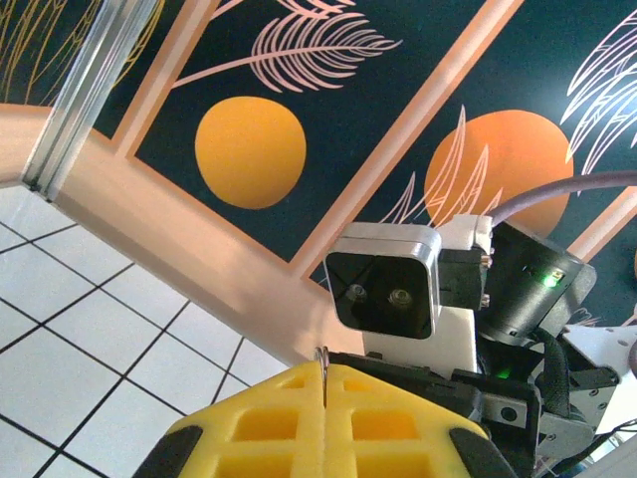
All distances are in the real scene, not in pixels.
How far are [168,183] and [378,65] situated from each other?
38.0 cm

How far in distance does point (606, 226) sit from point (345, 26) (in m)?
0.52

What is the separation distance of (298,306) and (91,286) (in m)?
0.33

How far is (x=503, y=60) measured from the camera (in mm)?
563

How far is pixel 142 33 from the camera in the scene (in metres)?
0.58

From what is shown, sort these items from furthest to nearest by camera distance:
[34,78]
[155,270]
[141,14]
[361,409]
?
[155,270], [141,14], [34,78], [361,409]

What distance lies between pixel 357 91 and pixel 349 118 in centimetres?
4.0

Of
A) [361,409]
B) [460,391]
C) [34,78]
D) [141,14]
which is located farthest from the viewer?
[141,14]

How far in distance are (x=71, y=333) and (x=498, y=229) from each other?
432 mm

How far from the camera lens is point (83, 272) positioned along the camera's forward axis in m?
0.51

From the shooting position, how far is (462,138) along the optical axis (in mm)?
600

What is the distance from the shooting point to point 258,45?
0.58m

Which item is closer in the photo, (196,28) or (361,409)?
(361,409)

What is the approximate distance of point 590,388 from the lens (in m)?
0.24

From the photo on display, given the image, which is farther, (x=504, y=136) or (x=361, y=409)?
(x=504, y=136)

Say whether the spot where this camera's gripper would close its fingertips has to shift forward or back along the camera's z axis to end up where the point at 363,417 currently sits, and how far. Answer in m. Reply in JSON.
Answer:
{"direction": "back", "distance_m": 0.022}

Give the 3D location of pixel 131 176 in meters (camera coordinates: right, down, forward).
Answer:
(-0.305, -0.106, 0.646)

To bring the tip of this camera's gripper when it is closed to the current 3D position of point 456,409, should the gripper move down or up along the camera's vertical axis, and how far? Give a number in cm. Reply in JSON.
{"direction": "down", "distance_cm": 2.8}

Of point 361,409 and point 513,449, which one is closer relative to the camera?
point 361,409

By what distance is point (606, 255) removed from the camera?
63.9 cm

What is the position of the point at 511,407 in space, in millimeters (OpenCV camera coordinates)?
(78, 66, 156)

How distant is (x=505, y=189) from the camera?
61.8cm

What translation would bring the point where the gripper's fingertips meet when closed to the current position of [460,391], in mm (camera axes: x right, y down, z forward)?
(54, 24, 58)

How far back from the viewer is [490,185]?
0.62 m

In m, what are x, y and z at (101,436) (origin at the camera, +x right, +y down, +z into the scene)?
(-0.196, 0.177, 0.354)

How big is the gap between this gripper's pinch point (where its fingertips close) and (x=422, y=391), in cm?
7.8

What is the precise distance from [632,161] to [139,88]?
2.508ft
